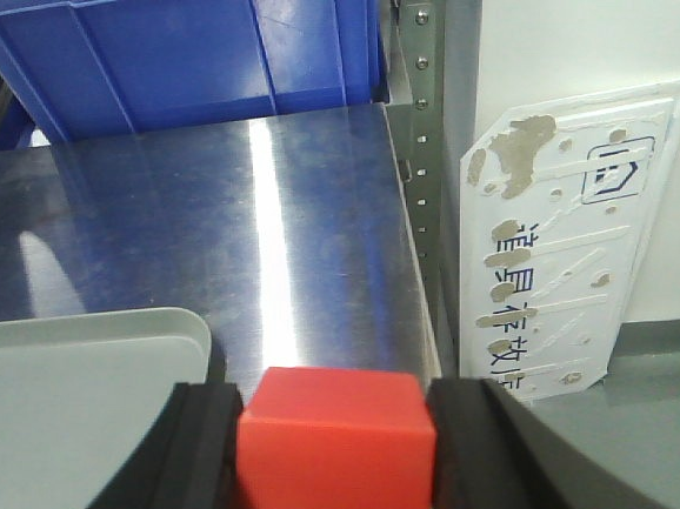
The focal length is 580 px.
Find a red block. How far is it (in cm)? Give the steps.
Location: (337, 446)
Endpoints: (238, 466), (432, 466)
Size in pixels = 432 − 238 = 194 px
True size ≈ 3.2 cm
Depth = focal length × true size / size in pixels = 580 × 3.2 / 194 = 9.6 cm
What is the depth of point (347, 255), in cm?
39.4
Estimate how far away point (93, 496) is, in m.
0.29
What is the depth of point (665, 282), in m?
1.04
